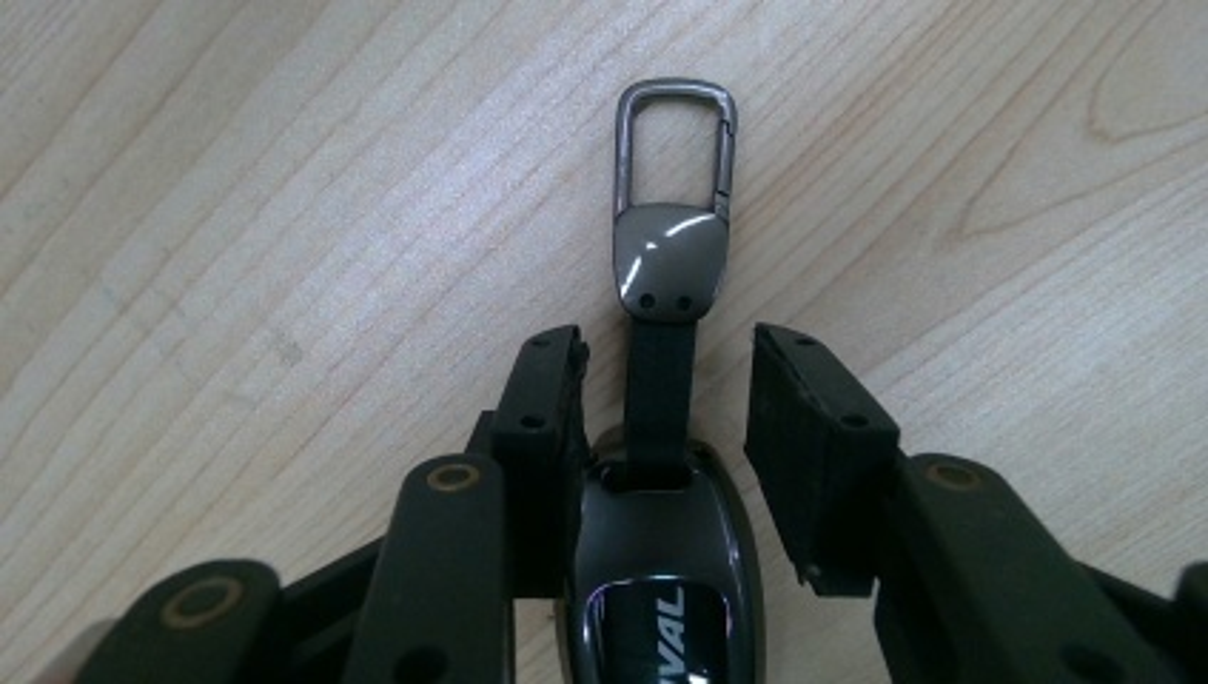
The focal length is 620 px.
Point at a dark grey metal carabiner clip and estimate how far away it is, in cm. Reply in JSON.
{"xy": [668, 235], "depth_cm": 11.1}
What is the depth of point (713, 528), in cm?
11.6
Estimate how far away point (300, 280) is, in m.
0.124
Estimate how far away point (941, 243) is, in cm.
11.7
